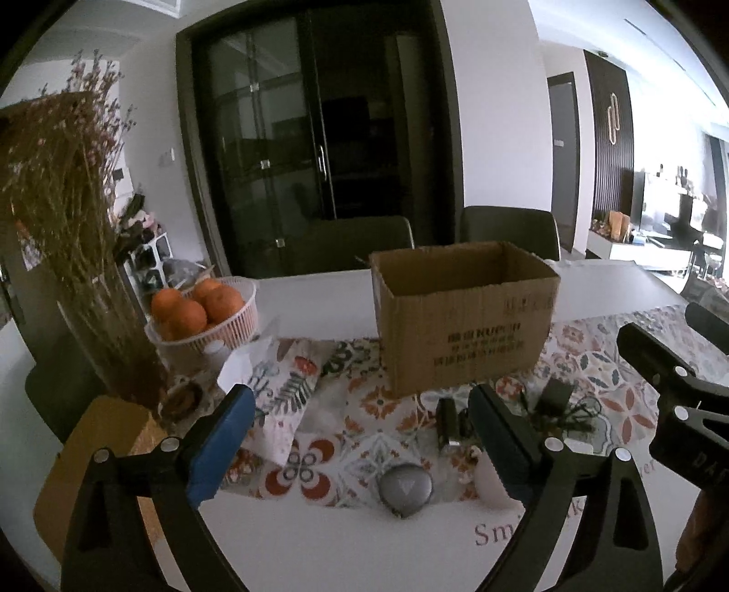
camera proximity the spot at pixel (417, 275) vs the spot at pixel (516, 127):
the spot at pixel (417, 275)
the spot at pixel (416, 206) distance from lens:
1.63 m
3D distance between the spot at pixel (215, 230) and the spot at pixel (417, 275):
1.58 m
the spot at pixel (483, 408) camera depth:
0.10 m
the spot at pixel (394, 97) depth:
1.28 m
